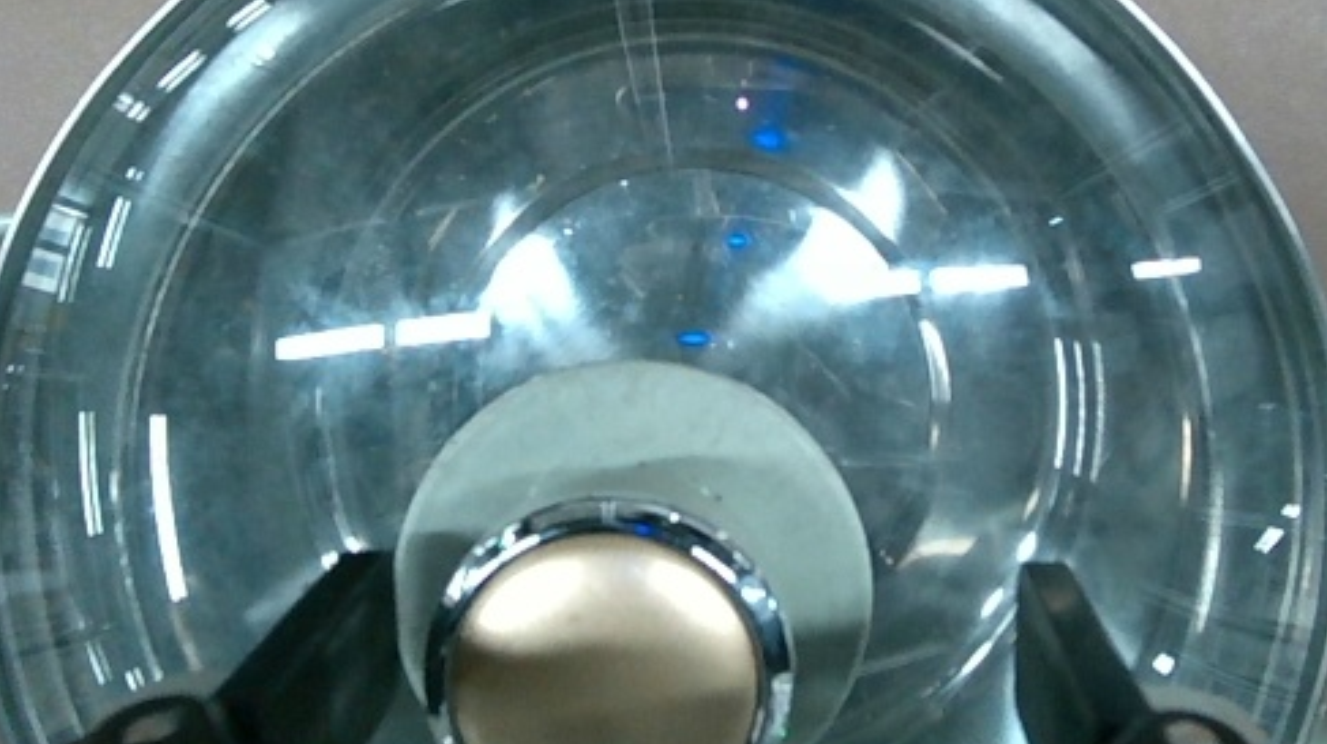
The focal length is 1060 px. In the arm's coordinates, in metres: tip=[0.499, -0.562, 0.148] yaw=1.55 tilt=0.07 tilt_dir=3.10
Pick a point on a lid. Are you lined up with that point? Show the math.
Lid: at (726, 99)
Spot straight below the gripper: (707, 618)
Error right in the image ≈ 0.003 m
Error up in the image ≈ 0.083 m
Image right, in the arm's axes = (cos(yaw), sin(yaw)) = (cos(1.55), sin(1.55)) = (0.021, 1.000)
Image up, in the arm's axes = (-sin(yaw), cos(yaw)) = (-1.000, 0.021)
Move = error right × image right + error up × image up = 0.003 × (0.021, 1.000) + 0.083 × (-1.000, 0.021) = (-0.083, 0.005) m
New position = tip + move = (0.499, -0.562) + (-0.083, 0.005) = (0.416, -0.557) m
Length of the move = √((-0.083)² + 0.005²) = 0.083 m
Lined up (within 0.02 m)? 0.083 ≥ 0.02, so no
